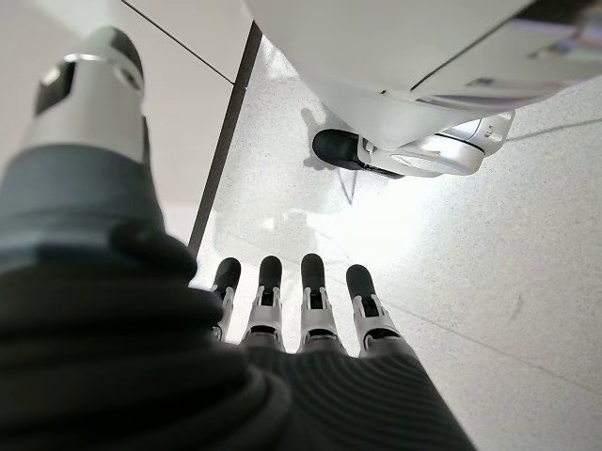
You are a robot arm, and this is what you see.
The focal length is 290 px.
Query: What is the distance between the camera and the spot at (555, 360)?
Result: 55.9 centimetres
Query: The spot at (433, 323) from the spot at (590, 315), distance?
Result: 26.1 centimetres
Query: Kindly provide the distance between the spot at (555, 360) and the spot at (539, 438).
Result: 16.1 centimetres
Query: Estimate how far from the lens the spot at (148, 23) is.
Result: 33.6 centimetres
Query: how far away is the spot at (539, 438) from the camera in this shot
Result: 57.6 centimetres
Query: Work out how far the spot at (590, 315) is from the camera's viewpoint.
Result: 54.0 centimetres
